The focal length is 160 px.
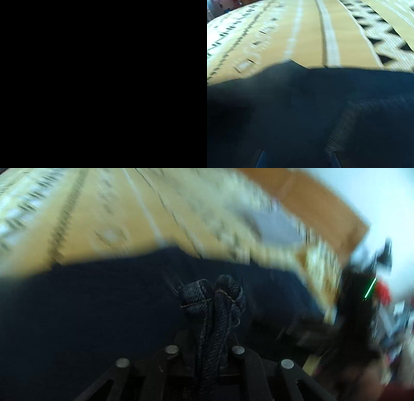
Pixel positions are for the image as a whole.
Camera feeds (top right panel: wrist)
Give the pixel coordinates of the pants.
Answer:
(387,127)

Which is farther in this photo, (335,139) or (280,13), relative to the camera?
(280,13)

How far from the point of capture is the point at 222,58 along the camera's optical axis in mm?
354

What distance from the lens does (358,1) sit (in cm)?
46.1

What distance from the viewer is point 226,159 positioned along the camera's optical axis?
145 millimetres

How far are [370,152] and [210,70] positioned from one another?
37.4 cm

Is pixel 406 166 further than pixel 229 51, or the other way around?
pixel 229 51

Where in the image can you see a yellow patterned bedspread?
(312, 29)

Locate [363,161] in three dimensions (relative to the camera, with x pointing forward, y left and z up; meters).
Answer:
(0.118, -0.047, -0.065)

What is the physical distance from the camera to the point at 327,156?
0.430 ft

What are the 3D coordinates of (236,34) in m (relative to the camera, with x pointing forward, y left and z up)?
(0.446, 0.232, 0.171)

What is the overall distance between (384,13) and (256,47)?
32.8cm

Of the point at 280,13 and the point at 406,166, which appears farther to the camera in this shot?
the point at 280,13

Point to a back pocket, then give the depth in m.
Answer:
[413, 145], 0.115 m

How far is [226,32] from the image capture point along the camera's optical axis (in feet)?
1.669

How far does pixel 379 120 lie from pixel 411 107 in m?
0.043

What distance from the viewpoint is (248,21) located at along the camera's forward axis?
520 millimetres

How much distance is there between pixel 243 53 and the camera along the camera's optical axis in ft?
1.123

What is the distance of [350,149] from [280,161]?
0.069 m

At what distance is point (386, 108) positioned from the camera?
0.503 ft
